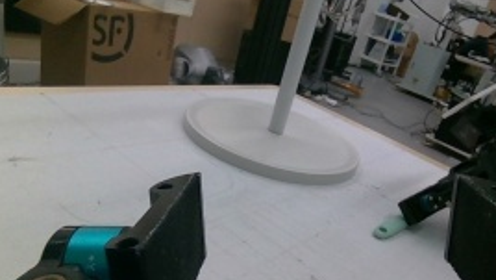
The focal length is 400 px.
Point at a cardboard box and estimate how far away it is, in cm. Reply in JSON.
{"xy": [108, 43], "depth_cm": 165.9}
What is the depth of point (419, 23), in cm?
453.0
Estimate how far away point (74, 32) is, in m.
1.58
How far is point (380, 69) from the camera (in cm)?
474.1
